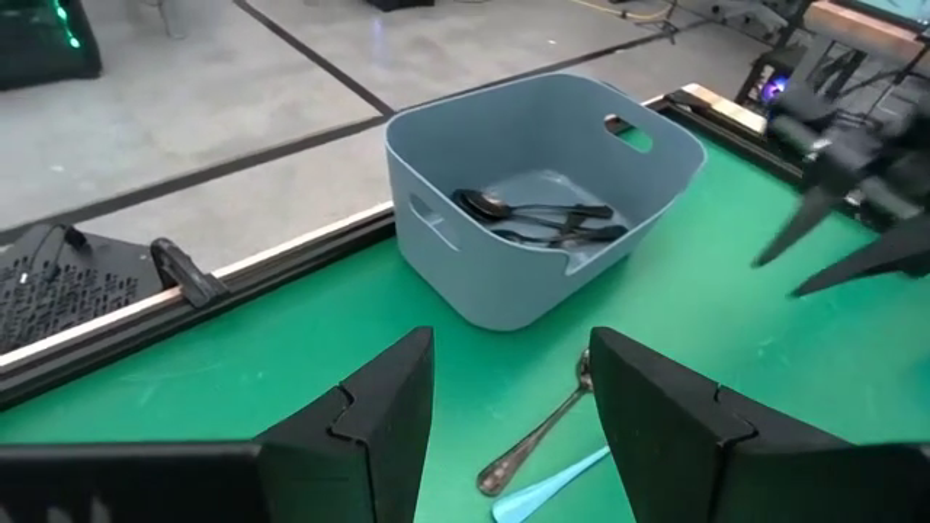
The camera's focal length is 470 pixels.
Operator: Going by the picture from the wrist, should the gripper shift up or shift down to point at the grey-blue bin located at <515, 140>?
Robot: up
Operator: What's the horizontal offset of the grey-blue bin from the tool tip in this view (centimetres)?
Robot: 3.6 centimetres right
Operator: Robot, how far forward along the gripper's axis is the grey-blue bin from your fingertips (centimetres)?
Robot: 42.0 centimetres
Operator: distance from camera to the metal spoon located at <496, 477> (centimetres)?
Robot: 30.6 centimetres
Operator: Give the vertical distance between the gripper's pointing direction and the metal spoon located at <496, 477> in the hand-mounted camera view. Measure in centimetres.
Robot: 17.9 centimetres down
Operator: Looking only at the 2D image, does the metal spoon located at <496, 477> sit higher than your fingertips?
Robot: no
